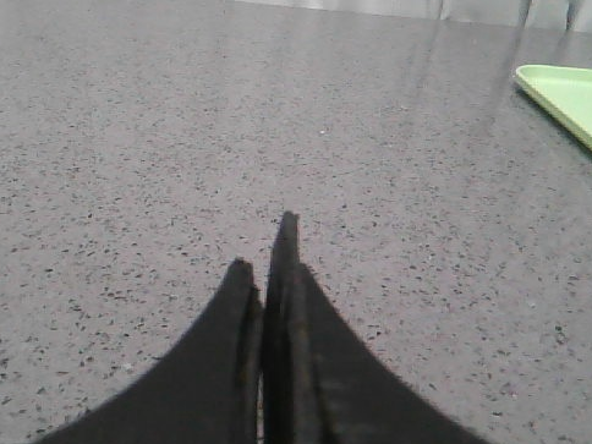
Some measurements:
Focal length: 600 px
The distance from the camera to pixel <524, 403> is 21 cm.
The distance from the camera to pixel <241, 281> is 11 cm.
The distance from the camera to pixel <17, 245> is 25 cm.
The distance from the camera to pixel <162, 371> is 8 cm.
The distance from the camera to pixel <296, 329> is 9 cm.
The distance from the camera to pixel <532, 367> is 22 cm.
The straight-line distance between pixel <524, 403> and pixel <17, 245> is 20 cm.
